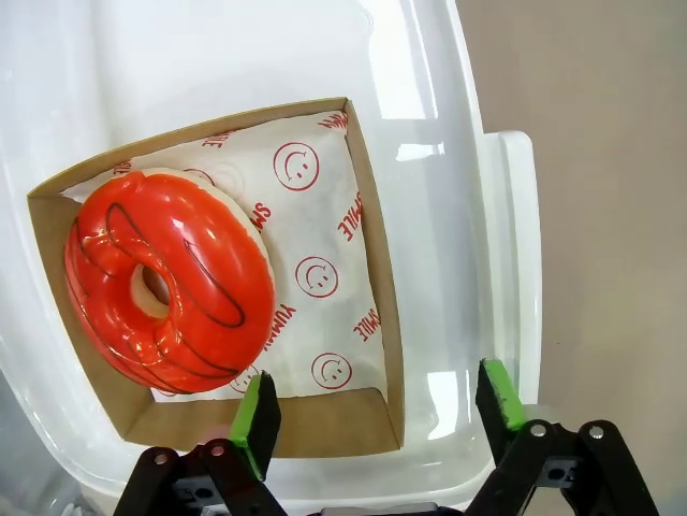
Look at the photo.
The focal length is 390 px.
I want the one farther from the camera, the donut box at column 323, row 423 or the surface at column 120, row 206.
The donut box at column 323, row 423

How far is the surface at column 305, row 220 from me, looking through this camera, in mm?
147 millimeters

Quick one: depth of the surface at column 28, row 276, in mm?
176 millimeters

